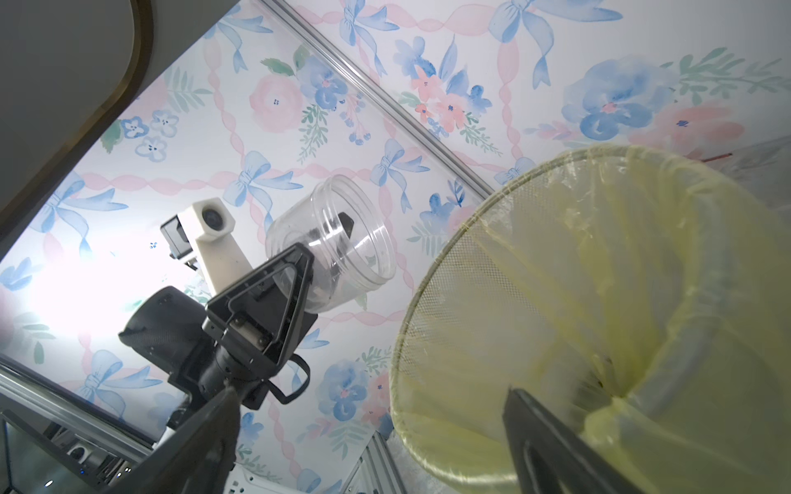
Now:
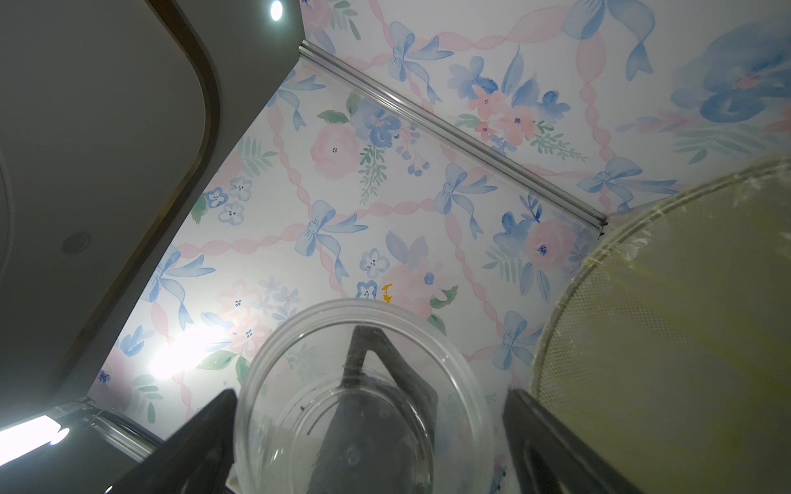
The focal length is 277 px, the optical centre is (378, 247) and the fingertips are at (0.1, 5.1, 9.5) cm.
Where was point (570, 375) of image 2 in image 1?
[435, 314]
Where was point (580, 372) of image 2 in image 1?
[442, 312]
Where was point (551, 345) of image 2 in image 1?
[425, 291]
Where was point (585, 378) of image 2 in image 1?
[444, 316]
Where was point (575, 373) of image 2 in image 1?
[439, 314]
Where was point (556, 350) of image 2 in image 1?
[428, 295]
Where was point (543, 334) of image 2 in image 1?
[421, 283]
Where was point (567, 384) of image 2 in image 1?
[431, 321]
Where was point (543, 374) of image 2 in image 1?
[414, 312]
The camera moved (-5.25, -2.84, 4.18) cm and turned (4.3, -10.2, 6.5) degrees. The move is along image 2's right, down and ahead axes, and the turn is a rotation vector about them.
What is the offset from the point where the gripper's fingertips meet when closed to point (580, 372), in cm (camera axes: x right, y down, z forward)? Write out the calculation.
Same point in image 1: (442, 312)
Lens distortion: small
With the camera's turn undone = (442, 312) rotated by (-4.3, 10.2, -6.5) degrees = (508, 328)
Shift in x = 508 - 580 = -72 px
Pixels from centre = 508 - 378 = 130 px
Depth = (focal length · move right - pixels from centre · move ahead) / shift = (277 · (-5.25) - 130 · 4.18) / (-72) = (-1454.25 - 543.4) / (-72) = -1997.65 / (-72) = 27.7 cm
Right of the camera ≈ 20.3 cm
Down from the camera ≈ 11.7 cm
Offset = (right, down, depth) - fingertips = (20.3, 11.7, 27.7) - (0.1, 5.1, 9.5) = (20.2, 6.6, 18.2) cm
Between the fingers? no
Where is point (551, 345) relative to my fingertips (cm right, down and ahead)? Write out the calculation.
Same point in image 1: (425, 291)
Lens distortion: small
With the camera's turn undone = (425, 291) rotated by (-4.3, 10.2, -6.5) degrees = (485, 306)
Shift in x = 485 - 551 = -66 px
Pixels from centre = 485 - 378 = 107 px
Depth = (focal length · move right - pixels from centre · move ahead) / shift = (277 · (-5.25) - 107 · 4.18) / (-66) = (-1454.25 - 447.26) / (-66) = -1901.51 / (-66) = 28.8 cm
Right of the camera ≈ 18.1 cm
Down from the camera ≈ 9.5 cm
Offset = (right, down, depth) - fingertips = (18.1, 9.5, 28.8) - (0.1, 5.1, 9.5) = (18.0, 4.4, 19.3) cm
Between the fingers? no
